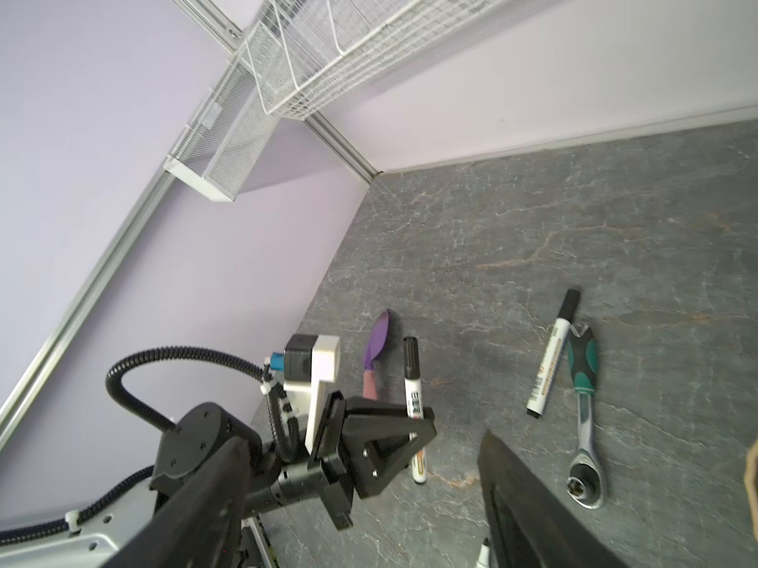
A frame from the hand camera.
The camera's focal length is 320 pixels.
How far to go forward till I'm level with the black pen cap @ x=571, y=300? 9.4 inches
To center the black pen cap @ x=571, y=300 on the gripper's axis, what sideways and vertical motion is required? 9.0 inches right and 3.5 inches down
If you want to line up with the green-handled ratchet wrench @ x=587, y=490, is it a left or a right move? Right
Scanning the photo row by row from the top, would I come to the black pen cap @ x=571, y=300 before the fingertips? Yes
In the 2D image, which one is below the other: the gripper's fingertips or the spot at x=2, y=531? The spot at x=2, y=531
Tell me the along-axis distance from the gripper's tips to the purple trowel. 14.3 inches
